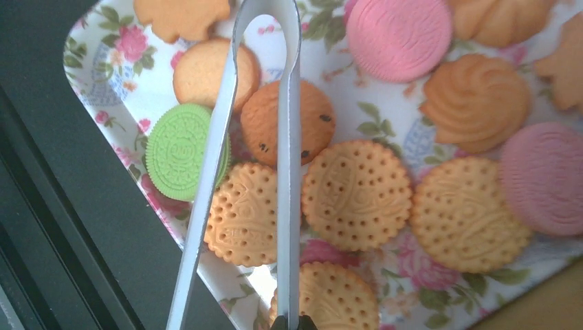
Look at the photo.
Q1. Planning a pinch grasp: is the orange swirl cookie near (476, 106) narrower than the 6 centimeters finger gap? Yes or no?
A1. Yes.

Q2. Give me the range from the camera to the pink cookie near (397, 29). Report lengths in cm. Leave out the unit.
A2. 12.8

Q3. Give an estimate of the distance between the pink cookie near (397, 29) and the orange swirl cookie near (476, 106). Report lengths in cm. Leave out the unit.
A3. 4.6

